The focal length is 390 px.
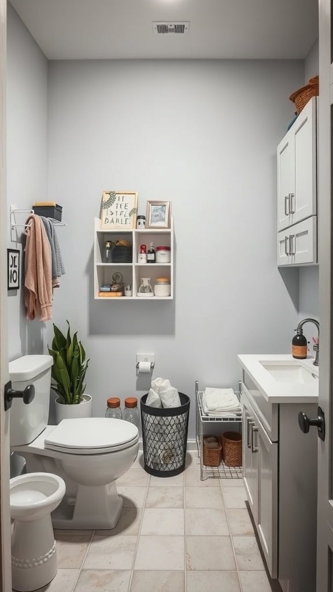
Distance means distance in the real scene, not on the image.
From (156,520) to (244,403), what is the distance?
77 cm

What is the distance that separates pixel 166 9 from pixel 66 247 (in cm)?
156

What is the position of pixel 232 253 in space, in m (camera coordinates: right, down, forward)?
(0.46, -0.30, 2.73)

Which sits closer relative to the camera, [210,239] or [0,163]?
[0,163]

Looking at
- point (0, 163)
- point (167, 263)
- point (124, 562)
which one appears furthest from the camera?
point (167, 263)

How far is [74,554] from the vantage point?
71.2 inches

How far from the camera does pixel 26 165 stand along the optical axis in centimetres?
238

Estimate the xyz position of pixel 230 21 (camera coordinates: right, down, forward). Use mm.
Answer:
(374, -1608, 2283)

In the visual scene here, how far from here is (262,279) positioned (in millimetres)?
2732

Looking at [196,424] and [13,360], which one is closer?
[13,360]

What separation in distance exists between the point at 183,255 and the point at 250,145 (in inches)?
34.9

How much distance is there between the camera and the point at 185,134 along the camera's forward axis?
271 cm

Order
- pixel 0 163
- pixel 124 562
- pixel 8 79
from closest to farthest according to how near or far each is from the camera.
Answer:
pixel 0 163 → pixel 124 562 → pixel 8 79

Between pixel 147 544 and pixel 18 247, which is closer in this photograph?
pixel 147 544

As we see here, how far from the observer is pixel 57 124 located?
2.73m

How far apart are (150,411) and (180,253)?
1.09 meters

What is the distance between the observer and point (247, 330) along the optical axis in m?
2.76

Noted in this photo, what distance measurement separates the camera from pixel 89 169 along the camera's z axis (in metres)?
2.74

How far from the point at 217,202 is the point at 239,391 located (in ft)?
4.38

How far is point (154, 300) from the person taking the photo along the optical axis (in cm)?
276

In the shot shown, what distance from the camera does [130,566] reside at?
172 centimetres

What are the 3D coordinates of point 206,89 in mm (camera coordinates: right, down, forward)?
(274, -1428, 2697)

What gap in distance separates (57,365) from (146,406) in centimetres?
63
